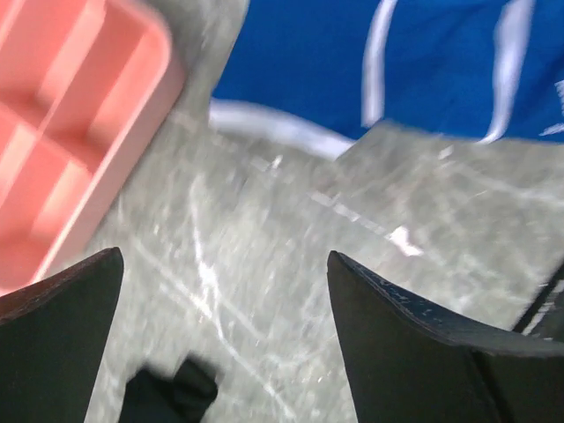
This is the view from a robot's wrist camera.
Between the pink tray at x=24, y=88 and the blue fabric at x=293, y=70, the one closer to the gripper's fingertips is the blue fabric.
The displacement taking the pink tray at x=24, y=88 to the black cloth at x=164, y=400, expressed in the camera's left/right, up/down and forward/back, is 11.8 centimetres right, 27.5 centimetres down and 1.4 centimetres forward.
